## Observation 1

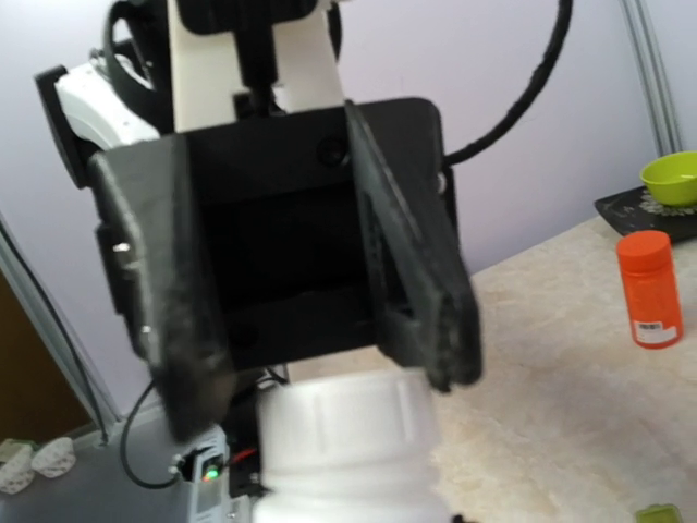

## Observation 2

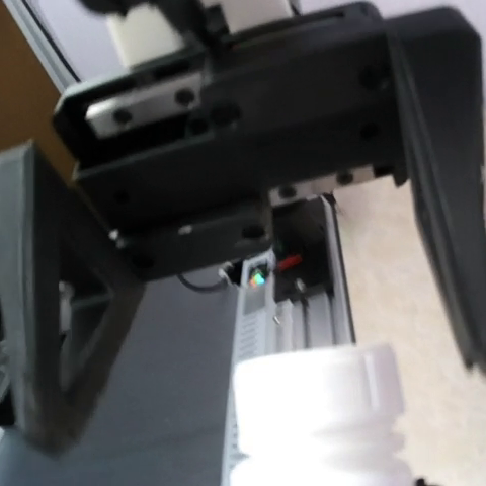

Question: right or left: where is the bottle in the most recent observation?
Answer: Right.

